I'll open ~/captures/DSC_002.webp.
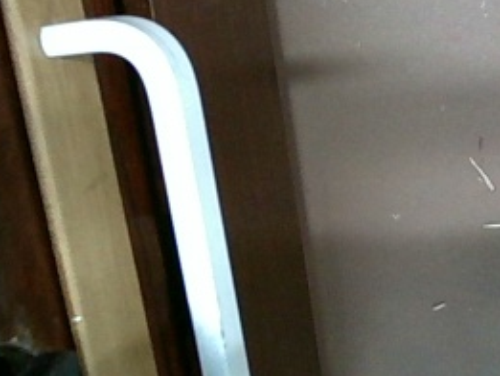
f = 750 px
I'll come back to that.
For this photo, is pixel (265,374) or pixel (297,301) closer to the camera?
pixel (265,374)
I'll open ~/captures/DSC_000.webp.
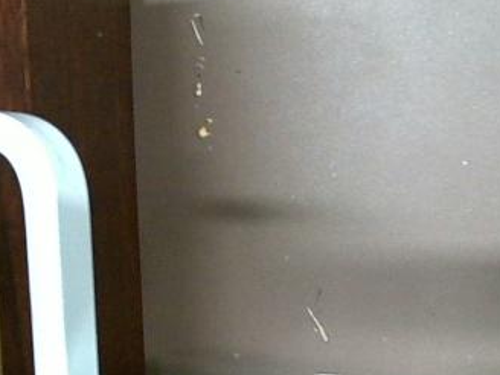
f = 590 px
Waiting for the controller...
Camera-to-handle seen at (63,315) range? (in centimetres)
12.3
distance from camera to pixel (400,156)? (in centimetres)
24.4
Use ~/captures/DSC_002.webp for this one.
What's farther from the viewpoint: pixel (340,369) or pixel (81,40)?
pixel (340,369)
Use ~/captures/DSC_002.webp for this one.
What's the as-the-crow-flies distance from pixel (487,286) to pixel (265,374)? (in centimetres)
11.0
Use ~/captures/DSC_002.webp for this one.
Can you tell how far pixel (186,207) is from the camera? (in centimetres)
17.7
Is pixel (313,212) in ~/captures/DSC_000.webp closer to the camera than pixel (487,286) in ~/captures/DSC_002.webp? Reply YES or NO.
YES
